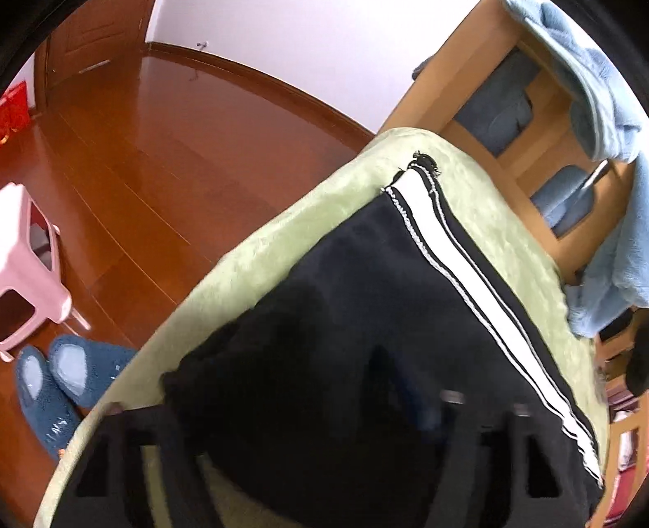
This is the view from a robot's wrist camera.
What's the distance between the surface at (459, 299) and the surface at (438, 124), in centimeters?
41.4cm
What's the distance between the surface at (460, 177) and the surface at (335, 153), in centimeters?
80.3cm
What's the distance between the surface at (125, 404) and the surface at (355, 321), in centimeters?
13.2cm
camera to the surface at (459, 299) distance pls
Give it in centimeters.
18.6cm
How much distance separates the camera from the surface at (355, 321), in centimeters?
13.4cm
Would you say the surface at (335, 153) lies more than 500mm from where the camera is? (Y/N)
Y
